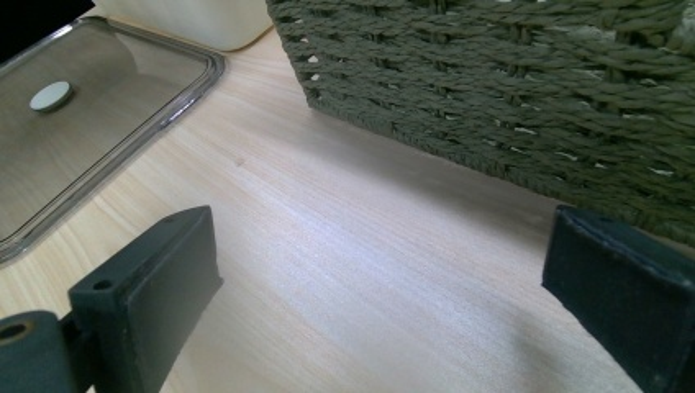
Say how far the round grey knob @ [51, 97] is from the woven basket @ [510, 90]. Measure in cm. Just the number. -> 36.5
At what distance from the camera does the woven basket @ [510, 90] appear, in cm? Just the number. -> 11.7
Determine whether the spot at [533, 236] is positioned farther from the camera than the spot at [22, 226]. (Y/N) -> N.
